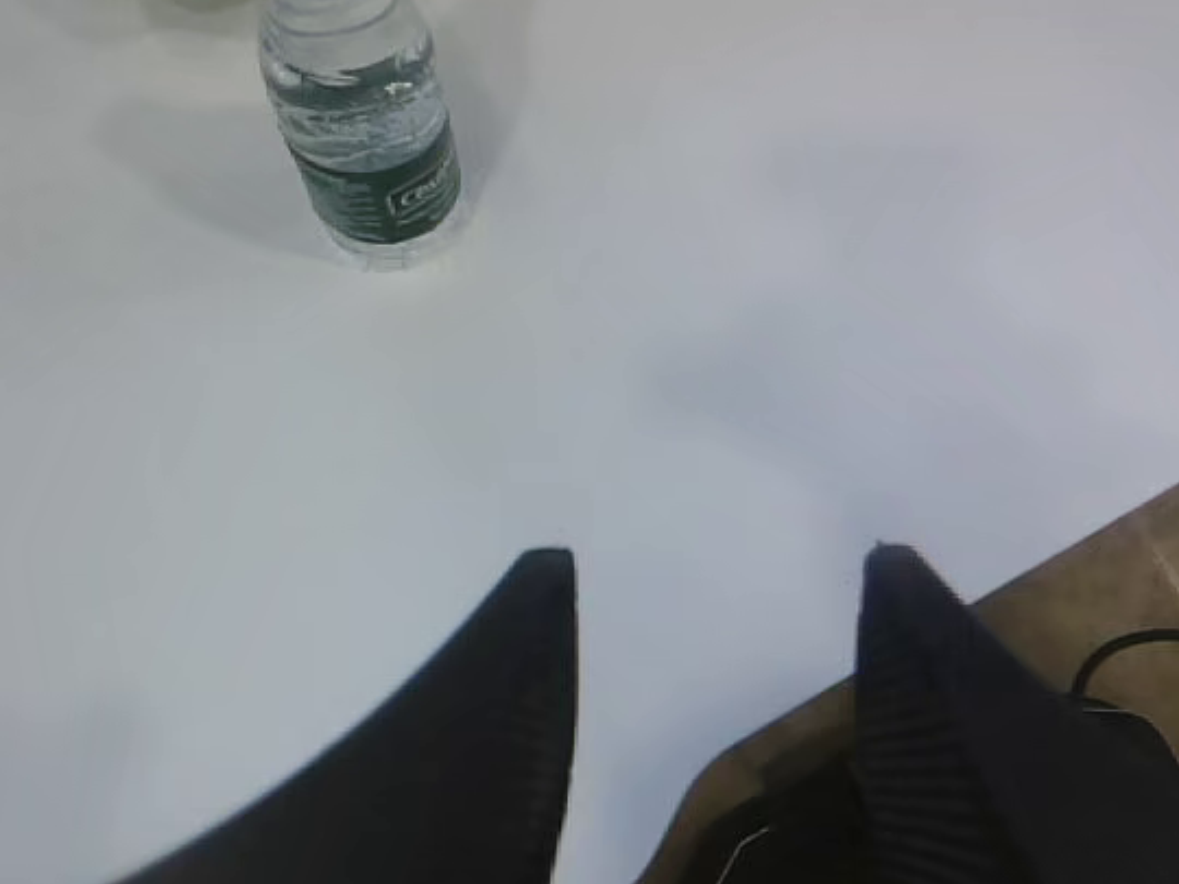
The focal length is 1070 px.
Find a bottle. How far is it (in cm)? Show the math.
Location: (346, 40)
Endpoints: (270, 92), (431, 44)
Apparent span = √((431 − 270)² + (92 − 44)²) = 168 px
Real span ≈ 5.5 cm
Distance from the camera = focal length × real span ÷ apparent span = 1070 × 5.5 ÷ 168 = 35.0 cm
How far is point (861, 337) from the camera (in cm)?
47.1
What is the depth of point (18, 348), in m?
0.43
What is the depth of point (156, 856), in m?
0.37
